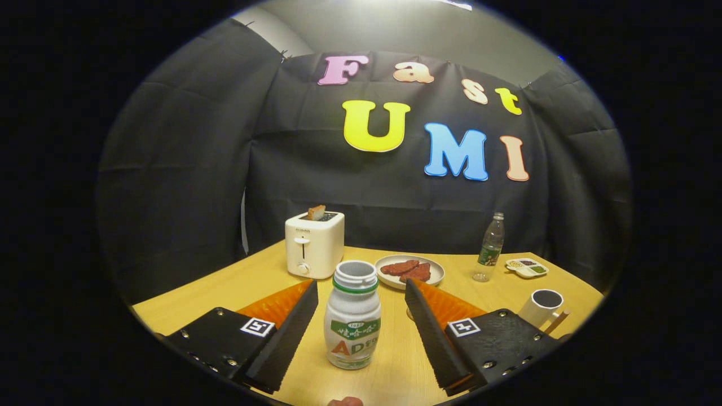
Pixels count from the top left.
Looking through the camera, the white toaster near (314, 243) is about 40.6 cm away.
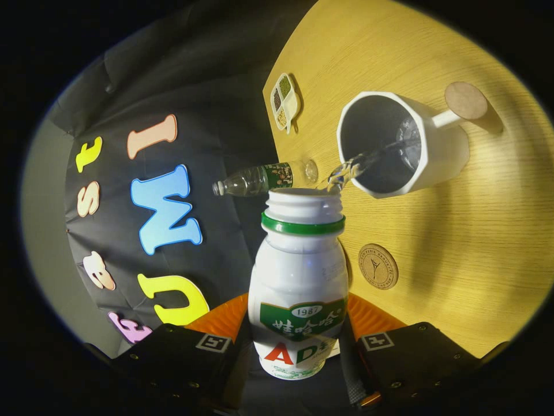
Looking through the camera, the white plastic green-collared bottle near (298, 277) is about 8.0 cm away.
